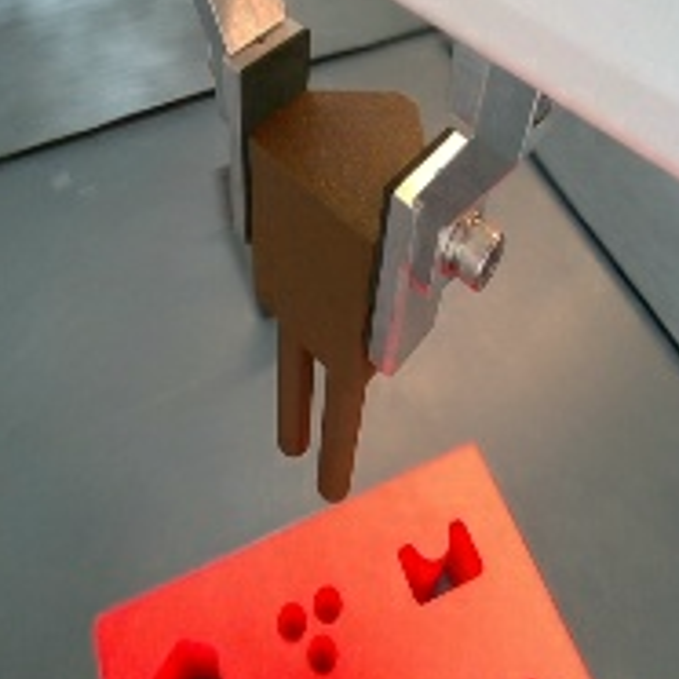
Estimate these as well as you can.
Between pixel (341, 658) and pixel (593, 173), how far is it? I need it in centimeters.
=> Around 39.4cm.
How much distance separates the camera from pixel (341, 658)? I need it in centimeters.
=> Around 28.3cm.
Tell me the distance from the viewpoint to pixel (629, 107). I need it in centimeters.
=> Around 6.7cm.
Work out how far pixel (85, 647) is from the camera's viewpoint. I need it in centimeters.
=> Around 32.2cm.
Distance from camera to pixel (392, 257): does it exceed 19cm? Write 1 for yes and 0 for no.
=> 0
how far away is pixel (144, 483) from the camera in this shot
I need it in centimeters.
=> Around 37.7cm.
